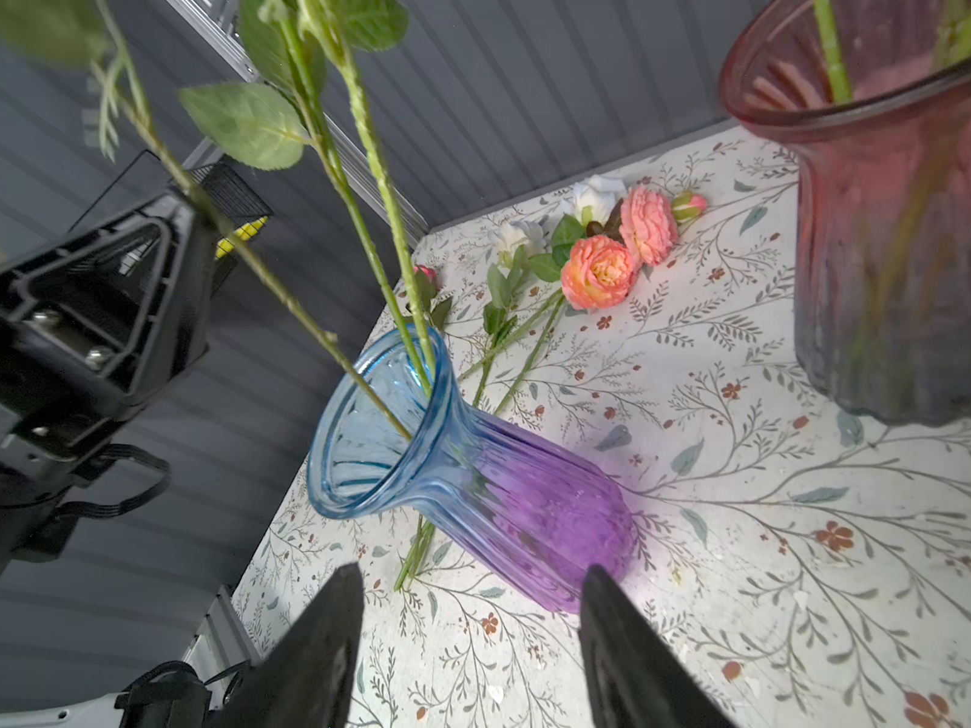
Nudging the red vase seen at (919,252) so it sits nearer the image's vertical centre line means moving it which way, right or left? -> left
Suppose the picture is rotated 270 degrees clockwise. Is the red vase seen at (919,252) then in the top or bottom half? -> top
